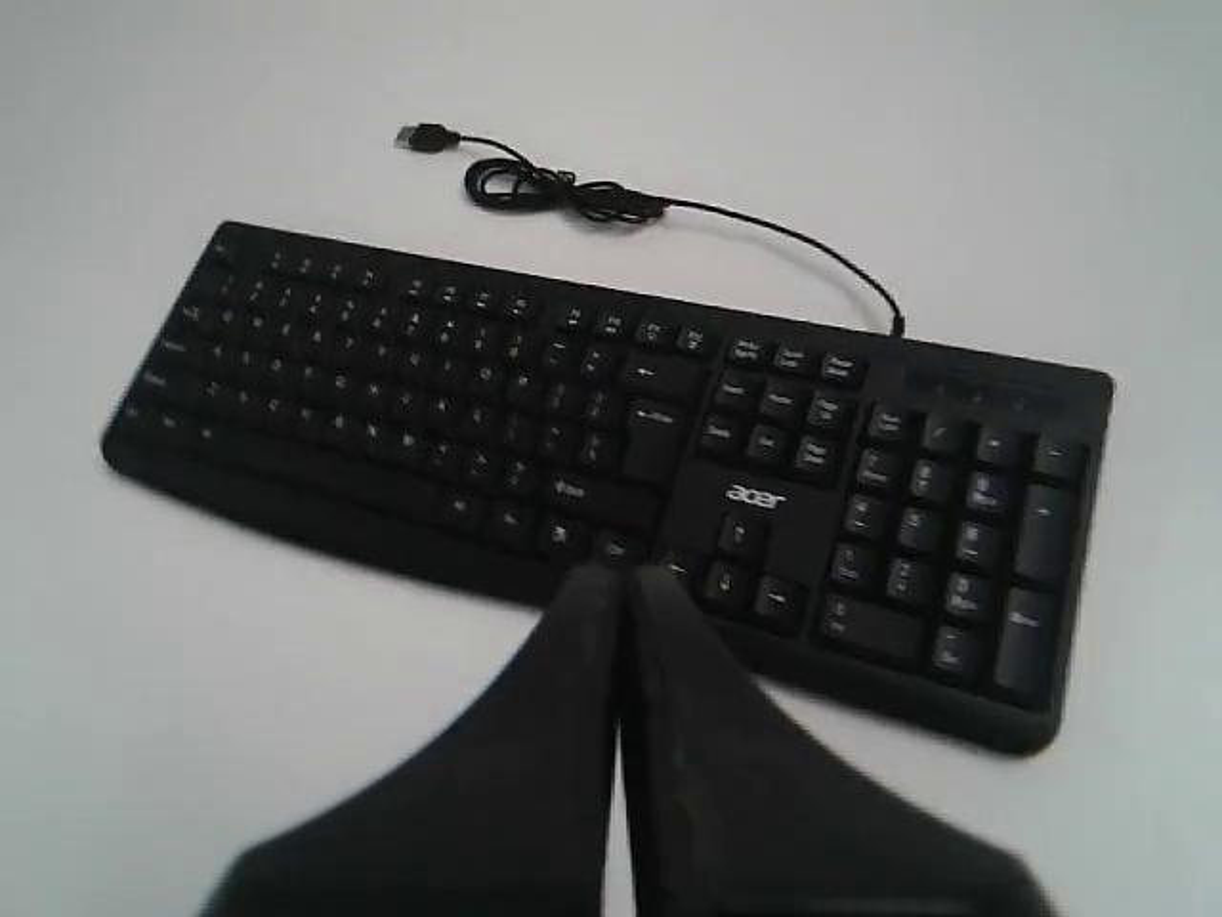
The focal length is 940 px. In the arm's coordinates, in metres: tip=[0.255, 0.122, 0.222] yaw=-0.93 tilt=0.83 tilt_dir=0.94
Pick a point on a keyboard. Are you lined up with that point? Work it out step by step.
Keyboard: pixel (867, 501)
Going straight down, the gripper lands at: (807, 793)
Error right in the image: about 0.031 m
Error up in the image: about 0.099 m
Image right, in the arm's axes = (cos(yaw), sin(yaw)) = (cos(-0.93), sin(-0.93)) = (0.598, -0.802)
Image up, in the arm's axes = (-sin(yaw), cos(yaw)) = (0.802, 0.598)
Move = error right * image right + error up * image up = 0.031 * (0.598, -0.802) + 0.099 * (0.802, 0.598) = (0.098, 0.034) m
Goal = tip + move = (0.255, 0.122) + (0.098, 0.034) = (0.353, 0.156) m
Length of the move = sqrt(0.098^2 + 0.034^2) = 0.104 m
Lined up (within 0.02 m)? 0.104 >= 0.02, so no
